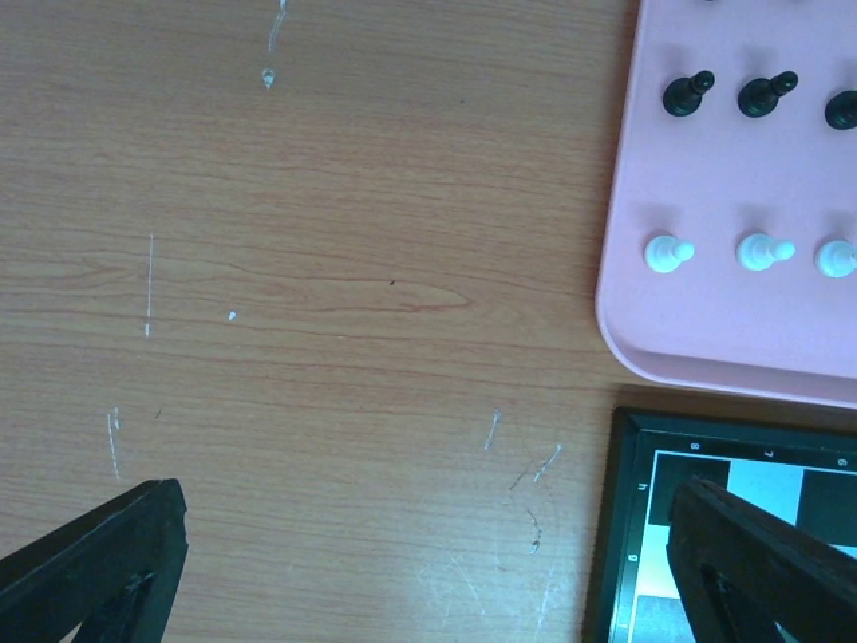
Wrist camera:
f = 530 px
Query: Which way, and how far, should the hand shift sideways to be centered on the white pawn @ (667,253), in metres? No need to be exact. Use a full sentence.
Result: Lining my fingers up with the white pawn @ (667,253) takes a sideways move of 0.10 metres right.
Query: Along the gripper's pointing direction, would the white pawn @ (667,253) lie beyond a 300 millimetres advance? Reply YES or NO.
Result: NO
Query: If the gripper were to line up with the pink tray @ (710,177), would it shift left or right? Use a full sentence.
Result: With respect to the fingers, the pink tray @ (710,177) is located on the right.
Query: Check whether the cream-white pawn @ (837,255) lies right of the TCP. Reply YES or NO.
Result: YES
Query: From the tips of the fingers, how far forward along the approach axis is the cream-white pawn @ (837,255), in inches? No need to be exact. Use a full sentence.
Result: The gripper's remaining advance to be level with the cream-white pawn @ (837,255) is 6 inches.
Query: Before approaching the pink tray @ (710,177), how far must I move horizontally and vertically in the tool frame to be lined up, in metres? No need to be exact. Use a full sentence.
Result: Aligning the claw with the pink tray @ (710,177) in the gripper frame takes 0.12 metres right and 0.03 metres up.
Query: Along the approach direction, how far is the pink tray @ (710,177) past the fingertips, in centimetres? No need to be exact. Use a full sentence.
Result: Along the gripper's pointing direction, the pink tray @ (710,177) lies ahead of the fingertips by 16 centimetres.
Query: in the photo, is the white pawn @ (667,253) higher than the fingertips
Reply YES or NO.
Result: YES.
